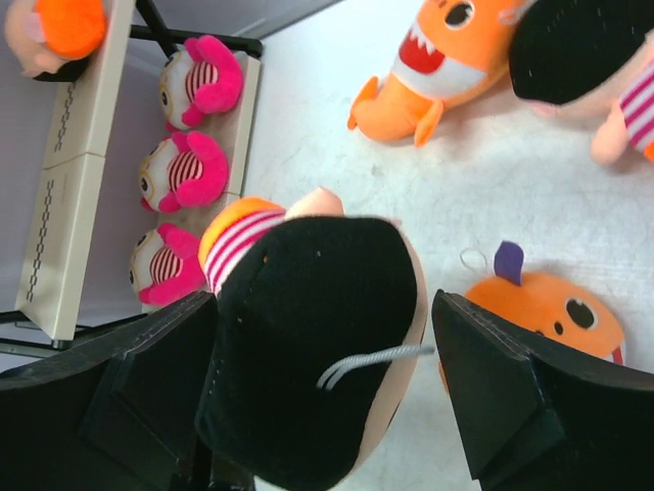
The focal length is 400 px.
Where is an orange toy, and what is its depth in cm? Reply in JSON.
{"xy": [453, 55], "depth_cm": 33.4}
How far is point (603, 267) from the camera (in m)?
0.312
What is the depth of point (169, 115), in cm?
68.0
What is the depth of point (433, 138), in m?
0.433
